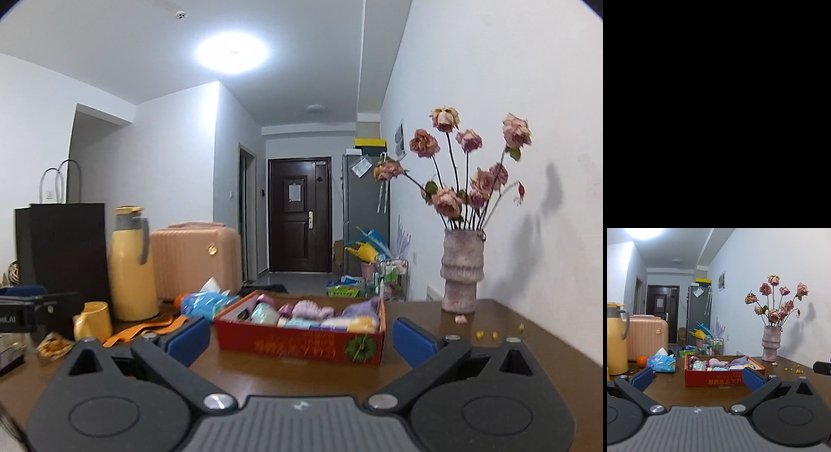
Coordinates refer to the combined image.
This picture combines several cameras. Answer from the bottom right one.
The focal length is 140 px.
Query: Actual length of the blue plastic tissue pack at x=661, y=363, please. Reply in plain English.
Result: The longest measurement of the blue plastic tissue pack at x=661, y=363 is around 13.1 centimeters.
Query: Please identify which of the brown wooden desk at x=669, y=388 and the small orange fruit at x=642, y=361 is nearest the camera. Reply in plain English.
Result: Of the small orange fruit at x=642, y=361 and the brown wooden desk at x=669, y=388, the one nearer the lens is the brown wooden desk.
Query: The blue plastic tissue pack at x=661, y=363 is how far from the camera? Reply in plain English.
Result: The blue plastic tissue pack at x=661, y=363 sits 60.9 centimeters from the camera.
